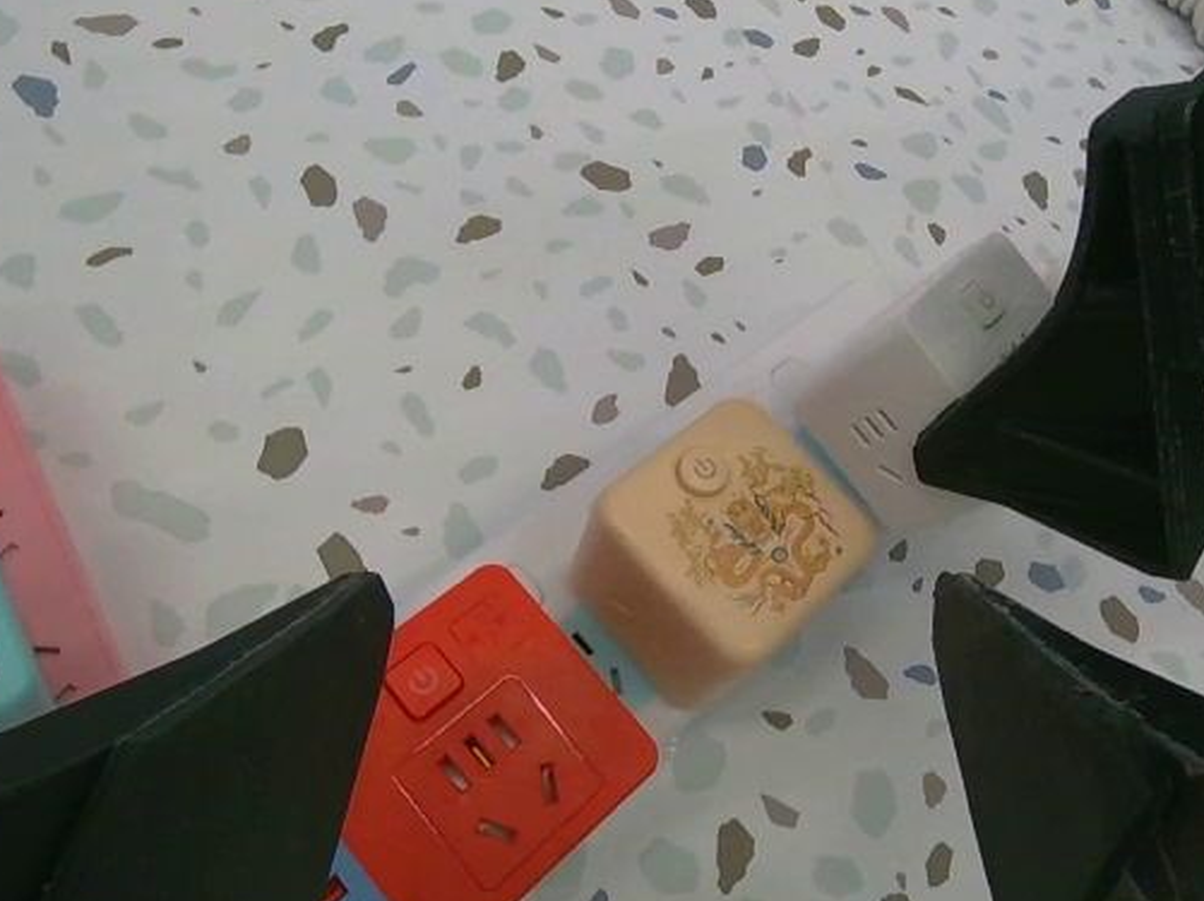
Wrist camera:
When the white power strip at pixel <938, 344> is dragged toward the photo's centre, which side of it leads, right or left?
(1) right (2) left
(2) left

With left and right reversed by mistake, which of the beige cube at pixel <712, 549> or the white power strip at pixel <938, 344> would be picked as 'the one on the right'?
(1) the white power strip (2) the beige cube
(2) the beige cube

